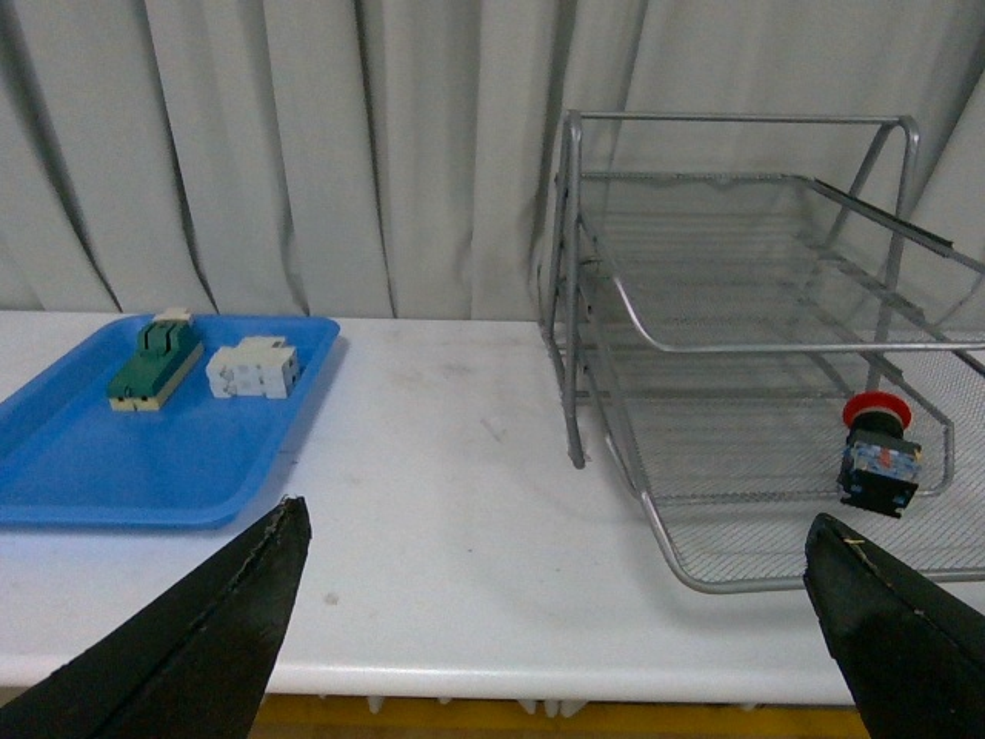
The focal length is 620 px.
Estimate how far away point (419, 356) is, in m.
0.690
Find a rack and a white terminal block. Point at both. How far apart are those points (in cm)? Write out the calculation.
Rack: pixel (842, 284), depth ~ 65.1 cm
White terminal block: pixel (262, 365), depth ~ 56.7 cm
Gap in the image plane ~ 59.3 cm
Depth gap = 65.1 - 56.7 = 8.4 cm
Total distance = sqrt(gap in the image plane**2 + depth gap**2) = sqrt(59.3**2 + 8.4**2) = 59.9 cm
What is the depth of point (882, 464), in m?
0.331
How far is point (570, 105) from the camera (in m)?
0.594
